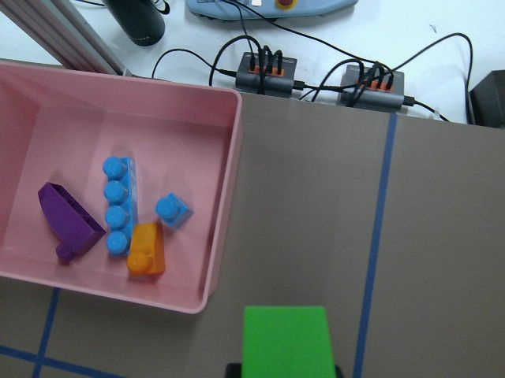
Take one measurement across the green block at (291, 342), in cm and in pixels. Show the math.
Physical size ≈ 3.4 cm
Edges: (243, 342), (331, 342)
Apparent size = 331 − 243 = 88 px
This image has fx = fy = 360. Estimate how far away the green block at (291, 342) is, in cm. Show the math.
Distance from the camera = focal length × physical size / apparent size = 360 × 3.4 / 88 = 13.9 cm
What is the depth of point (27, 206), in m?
0.51
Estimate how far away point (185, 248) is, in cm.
47.8
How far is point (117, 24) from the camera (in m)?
0.68
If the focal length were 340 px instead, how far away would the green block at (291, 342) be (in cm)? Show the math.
Distance from the camera = focal length × physical size / apparent size = 340 × 3.4 / 88 = 13.1 cm
